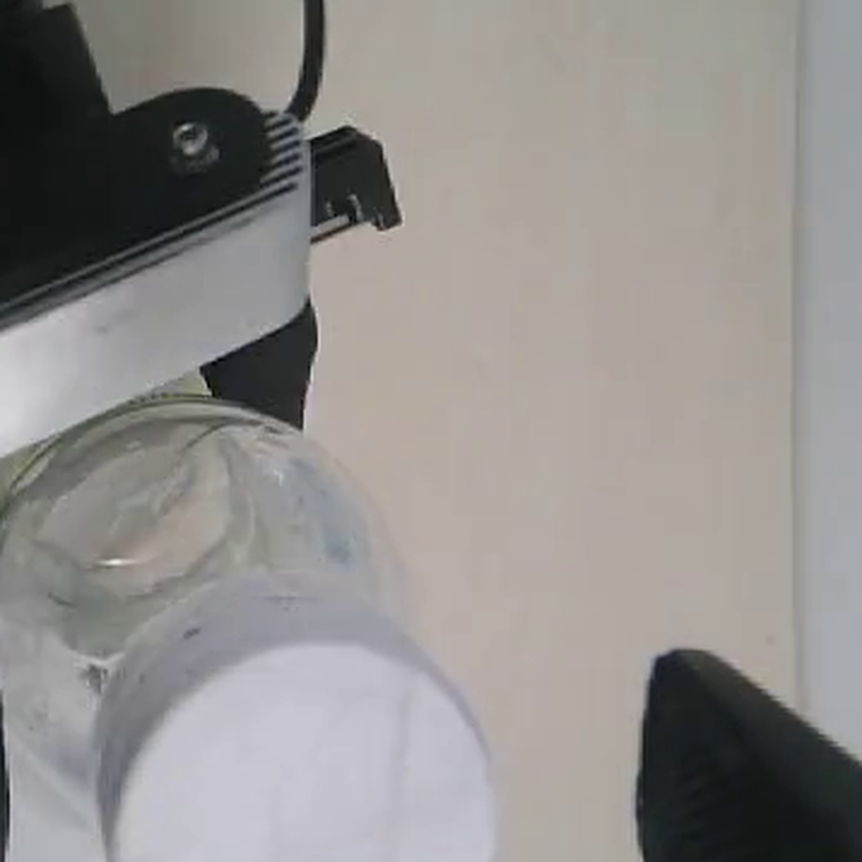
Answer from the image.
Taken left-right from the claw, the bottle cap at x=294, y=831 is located 0.4 cm to the left.
